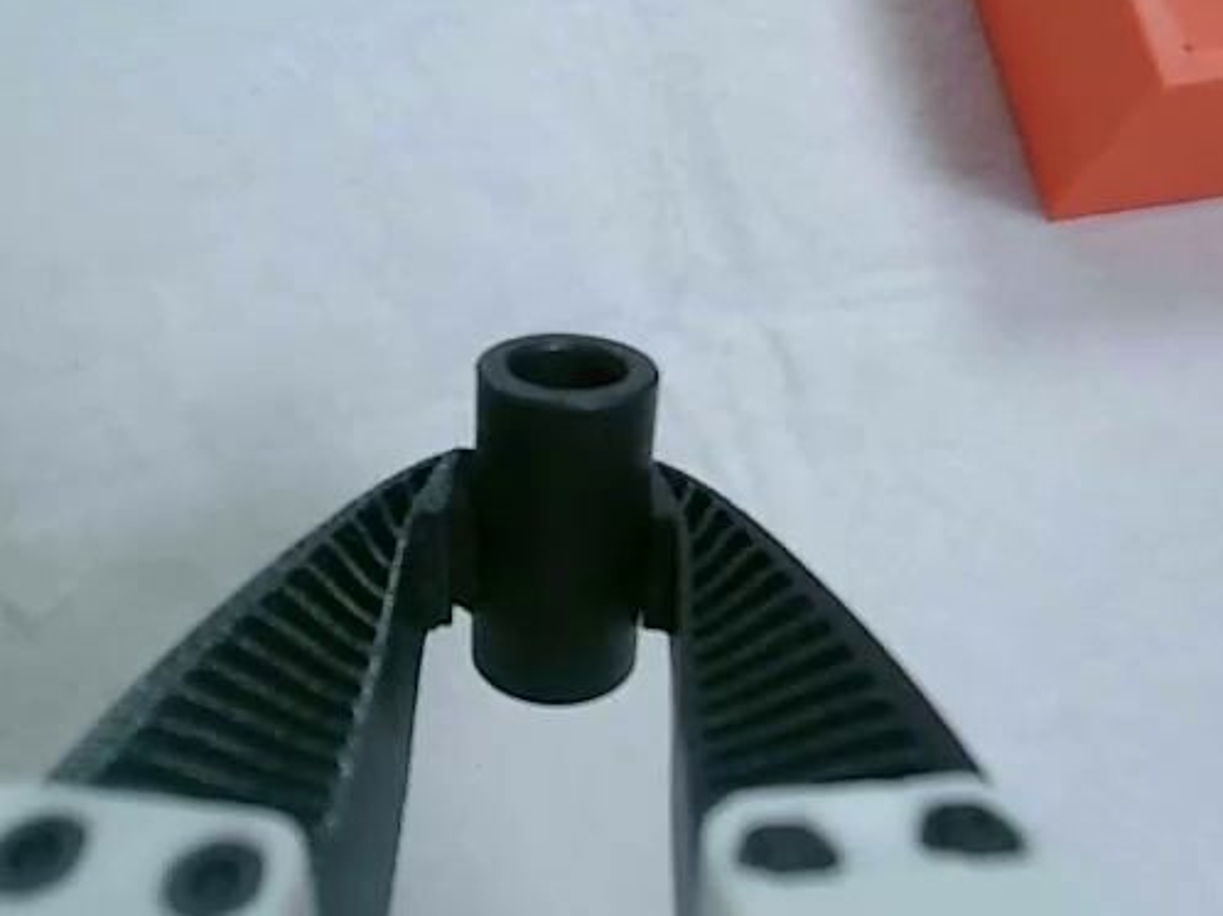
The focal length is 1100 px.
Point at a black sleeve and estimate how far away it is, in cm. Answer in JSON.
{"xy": [563, 539], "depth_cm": 12.5}
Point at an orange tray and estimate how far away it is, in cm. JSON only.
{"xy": [1064, 13], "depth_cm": 20.8}
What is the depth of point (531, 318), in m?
0.22
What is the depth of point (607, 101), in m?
0.24
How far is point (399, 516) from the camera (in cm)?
12.4
